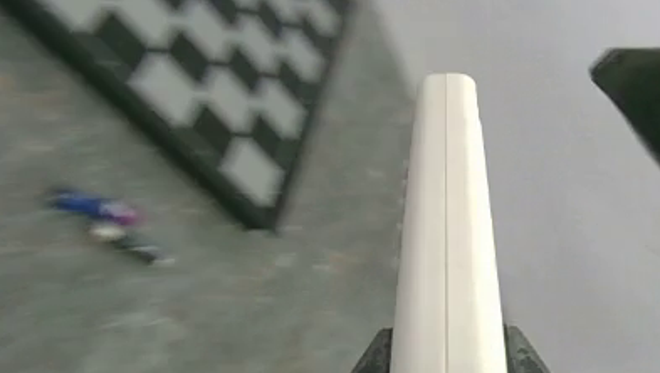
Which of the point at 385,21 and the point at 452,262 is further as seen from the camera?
the point at 385,21

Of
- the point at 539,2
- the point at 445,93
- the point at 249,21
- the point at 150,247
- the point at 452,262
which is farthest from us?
the point at 539,2

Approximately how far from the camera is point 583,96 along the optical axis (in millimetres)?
729

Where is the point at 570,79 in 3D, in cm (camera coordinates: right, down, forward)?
(24.9, -11.2, 73.5)

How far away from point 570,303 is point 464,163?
25.87 inches

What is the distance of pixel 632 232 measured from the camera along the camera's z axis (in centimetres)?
71.1

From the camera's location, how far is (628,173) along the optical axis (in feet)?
2.327

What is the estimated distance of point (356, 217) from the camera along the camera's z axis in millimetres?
603

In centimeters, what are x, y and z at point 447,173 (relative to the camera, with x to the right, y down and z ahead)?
(2.4, -0.2, 14.5)

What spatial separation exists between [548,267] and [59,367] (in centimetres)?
54.2

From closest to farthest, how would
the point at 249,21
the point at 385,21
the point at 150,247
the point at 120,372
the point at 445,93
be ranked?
the point at 445,93
the point at 120,372
the point at 150,247
the point at 249,21
the point at 385,21

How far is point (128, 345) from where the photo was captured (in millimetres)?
386

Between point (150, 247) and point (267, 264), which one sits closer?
point (150, 247)

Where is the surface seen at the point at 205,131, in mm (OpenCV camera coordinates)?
(-73, -32, 468)

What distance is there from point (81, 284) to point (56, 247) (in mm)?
21

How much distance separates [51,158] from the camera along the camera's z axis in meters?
0.400

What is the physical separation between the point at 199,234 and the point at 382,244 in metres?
0.203

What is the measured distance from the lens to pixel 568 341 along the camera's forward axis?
29.69 inches

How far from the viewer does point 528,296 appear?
77.3 centimetres

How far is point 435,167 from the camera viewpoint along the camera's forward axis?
14.8 centimetres

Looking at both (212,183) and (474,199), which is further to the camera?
(212,183)

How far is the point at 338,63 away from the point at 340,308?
25.0 centimetres

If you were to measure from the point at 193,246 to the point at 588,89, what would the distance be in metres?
0.462
